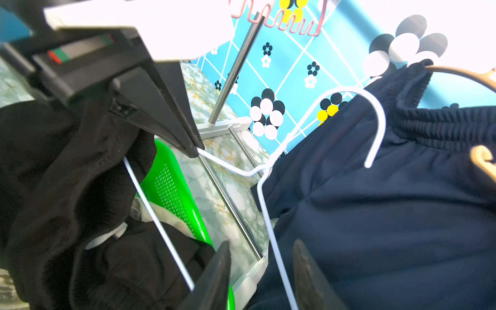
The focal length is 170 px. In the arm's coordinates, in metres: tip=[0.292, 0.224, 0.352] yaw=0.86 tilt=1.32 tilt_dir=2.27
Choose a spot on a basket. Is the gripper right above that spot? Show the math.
Basket: at (166, 190)
Spot straight below the gripper: (167, 301)
Offset right in the picture ≈ -0.050 m
Offset up in the picture ≈ 0.164 m
Picture right, in the arm's axes = (cos(yaw), sin(yaw)) = (cos(0.86), sin(0.86)) = (0.652, 0.758)
Picture up, in the arm's axes = (-sin(yaw), cos(yaw)) = (-0.758, 0.652)
Move = offset right × picture right + offset up × picture up = -0.050 × (0.652, 0.758) + 0.164 × (-0.758, 0.652) = (-0.157, 0.069) m
Target = tip + move = (0.292, 0.224) + (-0.157, 0.069) = (0.135, 0.293) m
Distance to move = √((-0.157)² + 0.069²) = 0.171 m
Lined up (within 0.02 m)? 0.171 ≥ 0.02, so no
